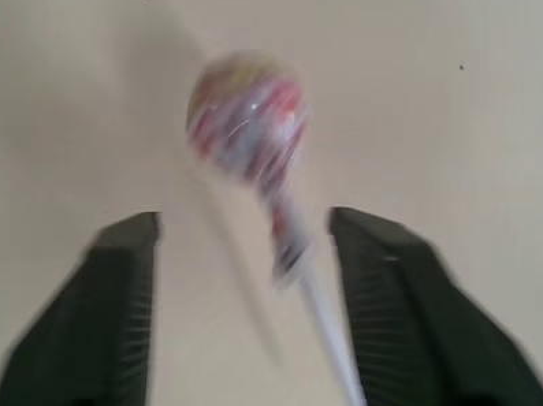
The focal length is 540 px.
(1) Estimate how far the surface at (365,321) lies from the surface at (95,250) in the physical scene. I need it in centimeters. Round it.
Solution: 4 cm.
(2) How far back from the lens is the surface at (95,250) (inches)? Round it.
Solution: 3 in.
